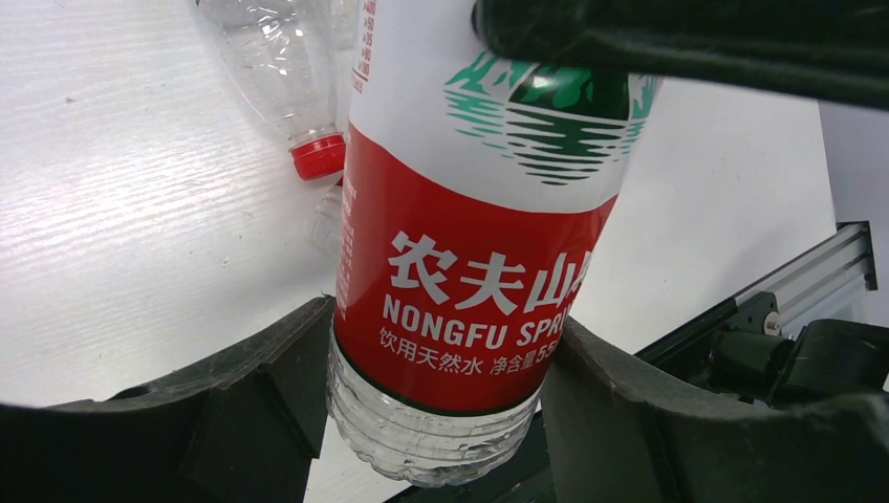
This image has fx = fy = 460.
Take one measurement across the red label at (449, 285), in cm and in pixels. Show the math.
Actual span ≈ 5.0 cm
Opposite edges: (341, 255), (565, 317)
Apparent span = √((565 − 341)² + (317 − 255)²) = 232 px
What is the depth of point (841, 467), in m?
0.034
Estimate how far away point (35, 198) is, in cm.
23.3
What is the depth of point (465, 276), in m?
0.083
